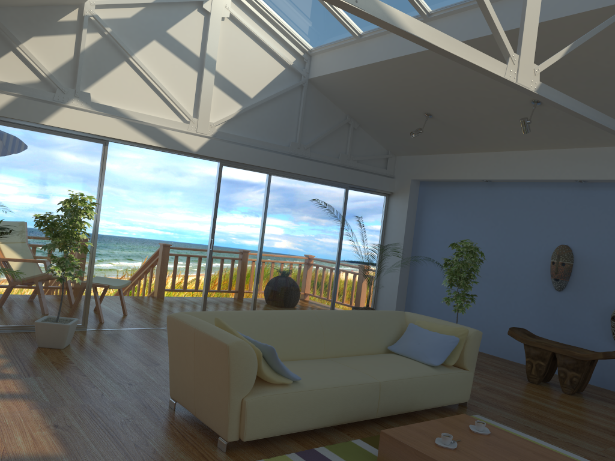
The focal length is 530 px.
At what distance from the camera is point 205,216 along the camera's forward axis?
12808 millimetres

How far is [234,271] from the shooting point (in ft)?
21.4

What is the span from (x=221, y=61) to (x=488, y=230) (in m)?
3.95

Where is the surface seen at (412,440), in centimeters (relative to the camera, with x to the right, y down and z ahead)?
(58, 117, 297)

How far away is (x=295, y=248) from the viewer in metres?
7.05

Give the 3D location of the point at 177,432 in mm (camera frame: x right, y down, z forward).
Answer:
(-787, 1223, 3222)

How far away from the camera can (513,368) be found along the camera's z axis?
611cm

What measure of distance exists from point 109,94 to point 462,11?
3.60 m

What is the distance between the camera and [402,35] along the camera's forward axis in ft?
7.81

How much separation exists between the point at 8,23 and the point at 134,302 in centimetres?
388

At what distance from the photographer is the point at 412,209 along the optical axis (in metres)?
7.84

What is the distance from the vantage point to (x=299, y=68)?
6.90 meters

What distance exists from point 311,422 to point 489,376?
2.99m

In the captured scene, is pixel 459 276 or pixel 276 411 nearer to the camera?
pixel 276 411

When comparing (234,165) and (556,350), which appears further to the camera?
(234,165)

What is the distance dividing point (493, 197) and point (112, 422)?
5.37m

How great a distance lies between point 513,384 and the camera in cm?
536

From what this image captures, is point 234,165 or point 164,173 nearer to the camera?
point 234,165

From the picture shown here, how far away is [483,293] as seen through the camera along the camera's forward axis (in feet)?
22.6

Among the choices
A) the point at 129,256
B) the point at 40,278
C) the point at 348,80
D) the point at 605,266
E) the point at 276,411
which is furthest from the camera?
the point at 129,256

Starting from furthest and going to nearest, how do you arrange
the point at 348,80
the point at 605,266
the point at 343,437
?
the point at 348,80 → the point at 605,266 → the point at 343,437

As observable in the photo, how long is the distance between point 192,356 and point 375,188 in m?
4.97

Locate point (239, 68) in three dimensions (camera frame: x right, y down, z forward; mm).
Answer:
(-815, -1943, 6371)
